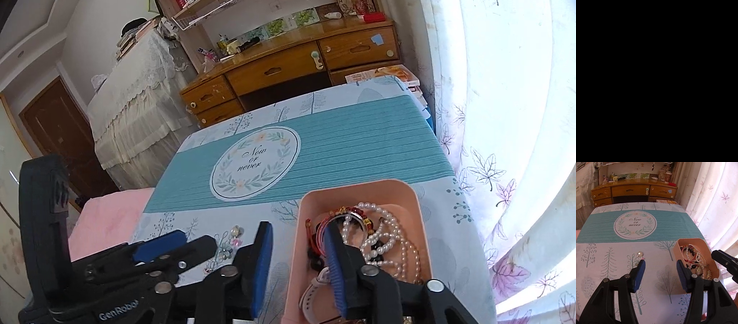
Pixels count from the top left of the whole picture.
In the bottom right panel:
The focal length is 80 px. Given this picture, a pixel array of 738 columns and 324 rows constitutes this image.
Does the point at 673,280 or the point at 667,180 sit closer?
the point at 673,280

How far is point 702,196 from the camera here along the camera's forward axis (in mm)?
432

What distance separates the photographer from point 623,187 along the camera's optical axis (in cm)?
67.3

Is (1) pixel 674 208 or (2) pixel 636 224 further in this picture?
(1) pixel 674 208

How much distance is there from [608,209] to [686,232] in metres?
0.474

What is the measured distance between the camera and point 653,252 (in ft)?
0.845

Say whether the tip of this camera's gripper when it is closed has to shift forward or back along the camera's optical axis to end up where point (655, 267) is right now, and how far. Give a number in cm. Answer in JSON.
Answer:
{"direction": "forward", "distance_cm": 9.5}

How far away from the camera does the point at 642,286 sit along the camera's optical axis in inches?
7.31

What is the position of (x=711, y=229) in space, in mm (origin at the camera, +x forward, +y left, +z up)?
(415, -365, 91)

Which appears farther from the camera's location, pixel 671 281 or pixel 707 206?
pixel 707 206

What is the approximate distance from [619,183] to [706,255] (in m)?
1.076

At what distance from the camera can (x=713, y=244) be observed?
445mm

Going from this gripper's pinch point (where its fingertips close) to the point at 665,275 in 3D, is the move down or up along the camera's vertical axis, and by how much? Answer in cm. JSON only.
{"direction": "down", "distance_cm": 6.8}

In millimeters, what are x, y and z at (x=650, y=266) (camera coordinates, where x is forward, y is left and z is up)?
(226, 20, -73)

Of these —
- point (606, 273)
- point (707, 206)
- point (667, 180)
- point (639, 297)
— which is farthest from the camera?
point (667, 180)

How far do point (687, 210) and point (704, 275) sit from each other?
0.695 metres

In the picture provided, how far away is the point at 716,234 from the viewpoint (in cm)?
38.9

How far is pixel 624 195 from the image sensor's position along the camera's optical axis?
759 millimetres

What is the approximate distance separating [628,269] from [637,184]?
90.1 centimetres

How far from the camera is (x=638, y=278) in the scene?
0.082 metres

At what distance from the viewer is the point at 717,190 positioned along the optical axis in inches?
10.40

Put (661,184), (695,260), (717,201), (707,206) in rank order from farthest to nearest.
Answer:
(661,184), (707,206), (717,201), (695,260)

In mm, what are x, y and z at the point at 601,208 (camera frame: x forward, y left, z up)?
(379, 386, 226)

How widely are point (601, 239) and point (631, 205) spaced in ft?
0.934

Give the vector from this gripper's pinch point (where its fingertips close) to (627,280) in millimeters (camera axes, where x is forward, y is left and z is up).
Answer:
(-62, 39, -10)

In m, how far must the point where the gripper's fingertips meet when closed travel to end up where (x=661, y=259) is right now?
0.116

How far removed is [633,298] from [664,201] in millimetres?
855
